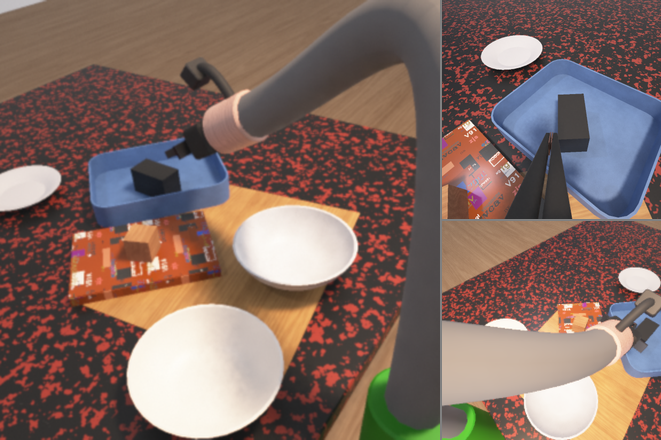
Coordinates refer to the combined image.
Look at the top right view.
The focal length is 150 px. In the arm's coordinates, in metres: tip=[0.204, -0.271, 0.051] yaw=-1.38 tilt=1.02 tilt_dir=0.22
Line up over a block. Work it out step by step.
Block: pixel (572, 123)
Going straight down, the gripper lands at: (559, 169)
Error right in the picture: about 0.018 m
Error up in the picture: about 0.047 m
Picture right, in the arm's axes = (cos(yaw), sin(yaw)) = (cos(-1.38), sin(-1.38)) = (0.190, -0.982)
Picture up, in the arm's axes = (-sin(yaw), cos(yaw)) = (0.982, 0.190)
Move = error right * picture right + error up * picture up = 0.018 * (0.190, -0.982) + 0.047 * (0.982, 0.190) = (0.050, -0.009) m
New position = tip + move = (0.204, -0.271) + (0.050, -0.009) = (0.254, -0.280) m
Length of the move = sqrt(0.050^2 + (-0.009)^2) = 0.051 m
Lined up before moving (within 0.02 m)? 0.051 >= 0.02, so no
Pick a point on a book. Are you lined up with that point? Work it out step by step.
Book: pixel (468, 172)
Going straight down, the gripper lands at: (559, 169)
Error right in the picture: about -0.117 m
Error up in the picture: about -0.006 m
Picture right, in the arm's axes = (cos(yaw), sin(yaw)) = (cos(-1.38), sin(-1.38)) = (0.190, -0.982)
Picture up, in the arm's axes = (-sin(yaw), cos(yaw)) = (0.982, 0.190)
Move = error right * picture right + error up * picture up = -0.117 * (0.190, -0.982) + (-0.006) * (0.982, 0.190) = (-0.028, 0.114) m
New position = tip + move = (0.204, -0.271) + (-0.028, 0.114) = (0.176, -0.157) m
Length of the move = sqrt((-0.028)^2 + 0.114^2) = 0.117 m
Lined up (within 0.02 m)? 0.117 >= 0.02, so no
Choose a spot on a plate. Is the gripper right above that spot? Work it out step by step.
Plate: pixel (511, 52)
Going straight down, the gripper lands at: (559, 169)
Error right in the picture: about -0.134 m
Error up in the picture: about 0.283 m
Picture right, in the arm's axes = (cos(yaw), sin(yaw)) = (cos(-1.38), sin(-1.38)) = (0.190, -0.982)
Picture up, in the arm's axes = (-sin(yaw), cos(yaw)) = (0.982, 0.190)
Move = error right * picture right + error up * picture up = -0.134 * (0.190, -0.982) + 0.283 * (0.982, 0.190) = (0.252, 0.185) m
New position = tip + move = (0.204, -0.271) + (0.252, 0.185) = (0.456, -0.086) m
Length of the move = sqrt(0.252^2 + 0.185^2) = 0.313 m
Lined up (within 0.02 m)? 0.313 >= 0.02, so no
